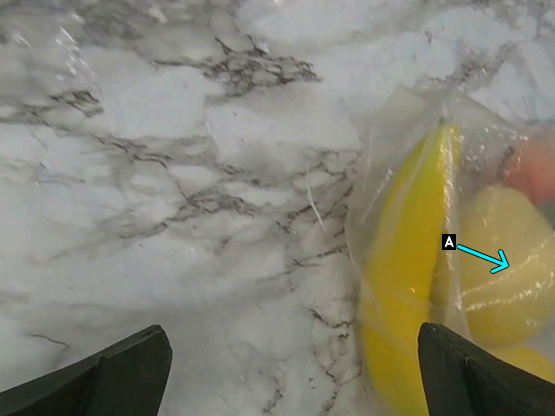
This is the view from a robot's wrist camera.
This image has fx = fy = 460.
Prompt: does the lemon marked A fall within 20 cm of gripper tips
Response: Yes.

